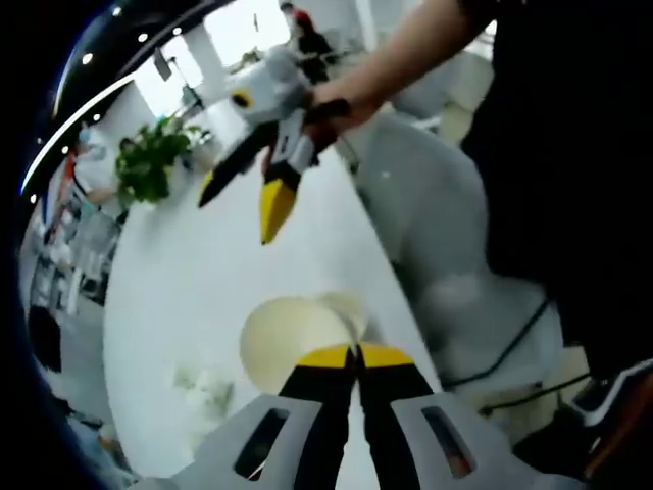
Question: Looking at this photo, what's the depth of the spot at 305,277?
[1] 691 mm
[2] 360 mm
Answer: [2]

Question: Can you measure the spot at 386,193 to the spot at 309,206?
[1] 50 mm
[2] 157 mm
[3] 278 mm
[4] 88 mm
Answer: [2]

Question: camera to the spot at 485,309 distance pls
[1] 113 mm
[2] 30 mm
[3] 58 mm
[4] 221 mm
Answer: [4]

Question: Report the depth value at the spot at 386,193.
[1] 758 mm
[2] 376 mm
Answer: [2]

